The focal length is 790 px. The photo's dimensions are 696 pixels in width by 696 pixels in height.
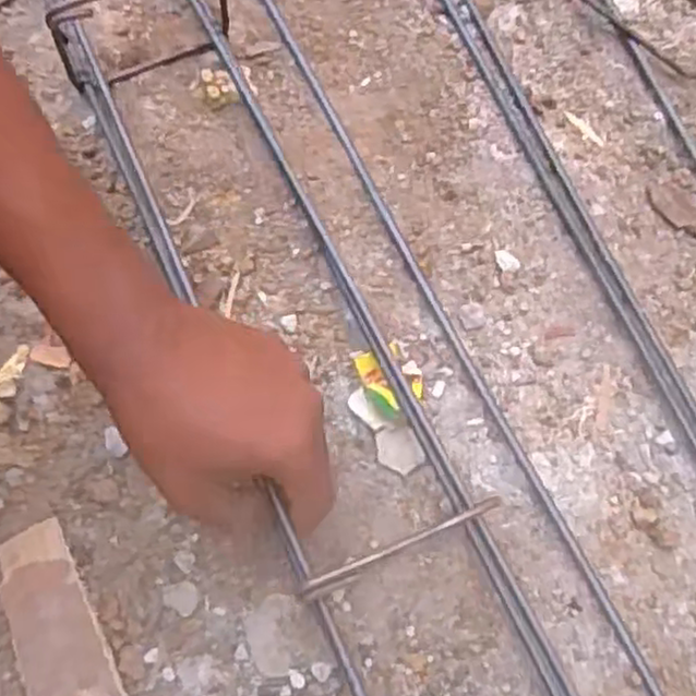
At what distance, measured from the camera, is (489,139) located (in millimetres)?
556

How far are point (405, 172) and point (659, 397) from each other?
0.733 feet

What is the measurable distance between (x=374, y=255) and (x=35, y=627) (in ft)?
0.988

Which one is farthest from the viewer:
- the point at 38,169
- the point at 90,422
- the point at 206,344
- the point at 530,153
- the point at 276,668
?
the point at 530,153

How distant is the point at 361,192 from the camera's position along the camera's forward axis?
538 mm

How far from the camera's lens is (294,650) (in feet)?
1.448

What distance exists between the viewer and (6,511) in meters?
0.468

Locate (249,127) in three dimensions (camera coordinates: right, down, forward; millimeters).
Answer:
(-67, -151, 548)

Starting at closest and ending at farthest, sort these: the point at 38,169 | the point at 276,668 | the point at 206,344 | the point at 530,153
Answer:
the point at 38,169, the point at 206,344, the point at 276,668, the point at 530,153

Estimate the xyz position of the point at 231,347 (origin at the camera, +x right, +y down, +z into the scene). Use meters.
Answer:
(-0.053, 0.000, 0.365)

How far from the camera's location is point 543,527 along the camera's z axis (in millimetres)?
466

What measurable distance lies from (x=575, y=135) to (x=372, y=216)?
15.8 centimetres

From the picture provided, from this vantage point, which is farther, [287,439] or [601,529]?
[601,529]

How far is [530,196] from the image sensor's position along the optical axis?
541 millimetres

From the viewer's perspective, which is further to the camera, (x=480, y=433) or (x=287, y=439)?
(x=480, y=433)

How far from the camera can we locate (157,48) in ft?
1.888

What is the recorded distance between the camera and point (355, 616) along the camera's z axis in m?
0.452

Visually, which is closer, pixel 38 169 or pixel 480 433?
pixel 38 169

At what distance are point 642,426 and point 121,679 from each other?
0.342 metres

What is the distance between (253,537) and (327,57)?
1.118 ft

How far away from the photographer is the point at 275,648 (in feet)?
1.444

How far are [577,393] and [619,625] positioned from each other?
14.1 centimetres

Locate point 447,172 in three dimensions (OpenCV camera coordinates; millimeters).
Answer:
(69, -119, 545)
